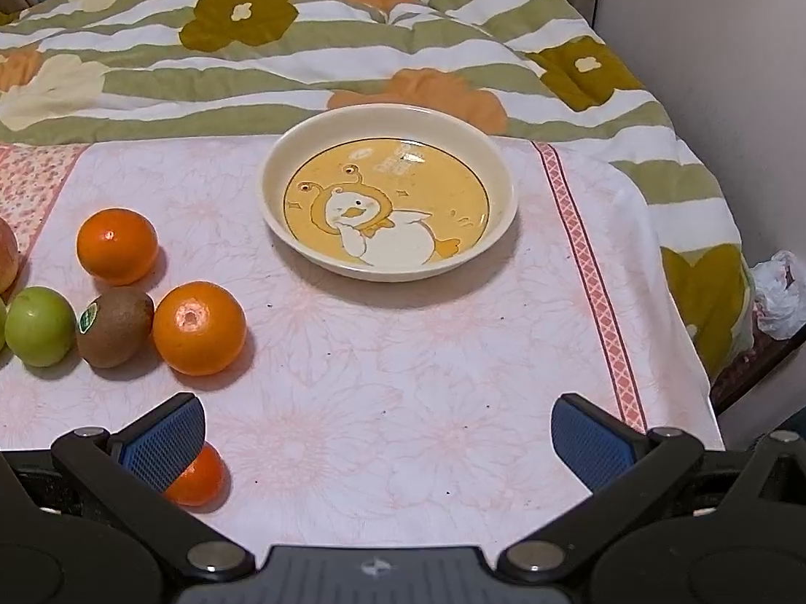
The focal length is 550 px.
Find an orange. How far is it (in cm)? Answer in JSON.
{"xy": [197, 329], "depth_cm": 30.6}
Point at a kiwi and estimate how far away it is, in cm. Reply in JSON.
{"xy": [116, 323], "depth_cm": 30.5}
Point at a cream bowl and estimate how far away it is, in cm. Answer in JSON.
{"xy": [359, 122], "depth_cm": 47.3}
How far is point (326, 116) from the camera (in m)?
0.46
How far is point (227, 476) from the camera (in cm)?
28.7
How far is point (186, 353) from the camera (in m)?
0.30
